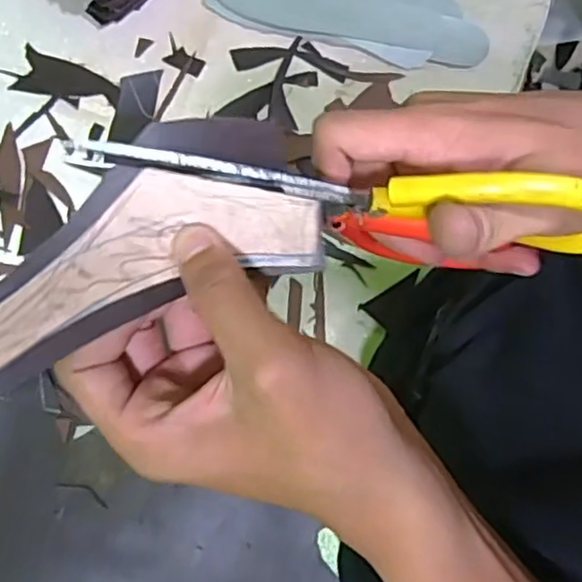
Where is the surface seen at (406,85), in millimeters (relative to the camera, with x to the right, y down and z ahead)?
(121, -217, 705)

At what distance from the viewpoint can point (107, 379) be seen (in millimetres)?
244

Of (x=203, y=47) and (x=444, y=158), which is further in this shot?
(x=203, y=47)

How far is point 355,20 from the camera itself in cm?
70.6

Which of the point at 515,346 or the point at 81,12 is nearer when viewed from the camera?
the point at 515,346

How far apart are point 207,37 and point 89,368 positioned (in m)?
0.548

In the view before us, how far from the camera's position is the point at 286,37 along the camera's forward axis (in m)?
0.704

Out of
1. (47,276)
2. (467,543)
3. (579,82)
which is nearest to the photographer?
(47,276)

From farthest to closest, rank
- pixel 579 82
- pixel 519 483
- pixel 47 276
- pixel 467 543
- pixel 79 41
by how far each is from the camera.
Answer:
pixel 579 82 > pixel 79 41 > pixel 519 483 > pixel 467 543 > pixel 47 276

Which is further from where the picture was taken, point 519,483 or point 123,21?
point 123,21

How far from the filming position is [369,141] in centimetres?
26.4

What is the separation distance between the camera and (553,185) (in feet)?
0.762

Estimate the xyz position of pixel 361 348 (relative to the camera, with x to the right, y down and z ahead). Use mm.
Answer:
(64, 51, 652)

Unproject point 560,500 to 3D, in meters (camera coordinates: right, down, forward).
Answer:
(0.114, 0.087, 0.309)

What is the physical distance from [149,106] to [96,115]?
5.6 cm

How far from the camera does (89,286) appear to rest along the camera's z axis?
0.757 ft

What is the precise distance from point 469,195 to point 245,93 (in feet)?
1.652

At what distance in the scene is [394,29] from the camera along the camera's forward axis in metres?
0.707

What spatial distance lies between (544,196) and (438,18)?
55.3cm

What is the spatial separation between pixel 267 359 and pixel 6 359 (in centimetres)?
8.3

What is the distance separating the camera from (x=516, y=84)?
70.2 centimetres

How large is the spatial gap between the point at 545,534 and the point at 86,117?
561 millimetres

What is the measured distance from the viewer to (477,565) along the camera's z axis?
25.5 centimetres
